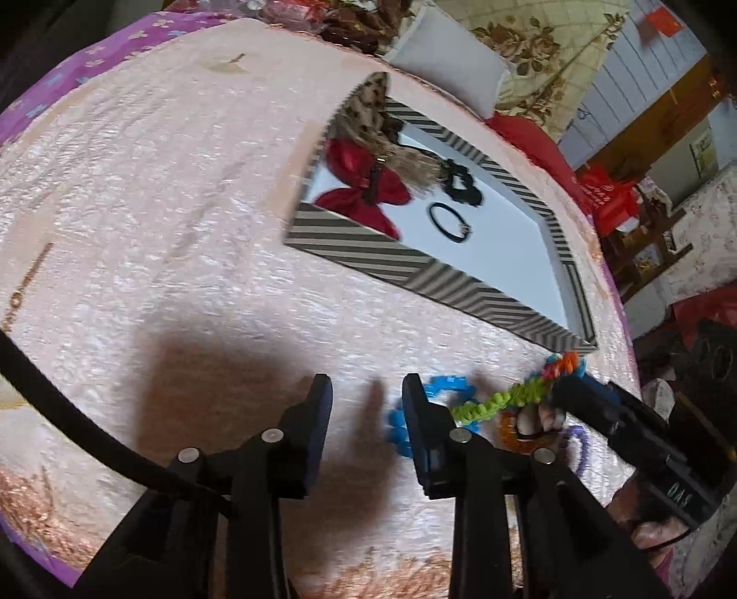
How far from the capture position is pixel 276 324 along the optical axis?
0.136 m

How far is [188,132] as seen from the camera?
159 millimetres

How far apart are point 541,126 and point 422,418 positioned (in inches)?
48.02

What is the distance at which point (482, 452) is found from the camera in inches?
2.66

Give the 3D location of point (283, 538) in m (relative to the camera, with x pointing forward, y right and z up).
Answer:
(0.092, -0.038, -0.103)

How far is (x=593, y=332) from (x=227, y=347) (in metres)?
0.348

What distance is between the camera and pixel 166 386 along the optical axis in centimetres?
9.9

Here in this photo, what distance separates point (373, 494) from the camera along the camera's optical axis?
0.121 metres

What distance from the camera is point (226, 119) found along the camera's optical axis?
18.2cm

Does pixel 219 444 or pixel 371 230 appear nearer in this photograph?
pixel 219 444

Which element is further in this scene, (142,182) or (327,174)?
(327,174)

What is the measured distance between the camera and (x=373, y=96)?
0.189 meters

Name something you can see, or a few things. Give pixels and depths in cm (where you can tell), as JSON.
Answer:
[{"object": "bedspread", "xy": [161, 207], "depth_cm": 12.8}, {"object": "tray", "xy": [368, 254], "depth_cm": 15.7}, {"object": "bracelet", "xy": [498, 401]}]

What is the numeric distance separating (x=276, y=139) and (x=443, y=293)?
18.0 centimetres

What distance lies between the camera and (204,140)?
163mm

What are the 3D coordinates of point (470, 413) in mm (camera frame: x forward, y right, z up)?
(137, 54, -55)

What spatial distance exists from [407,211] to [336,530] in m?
0.226

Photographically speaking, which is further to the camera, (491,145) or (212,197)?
(491,145)
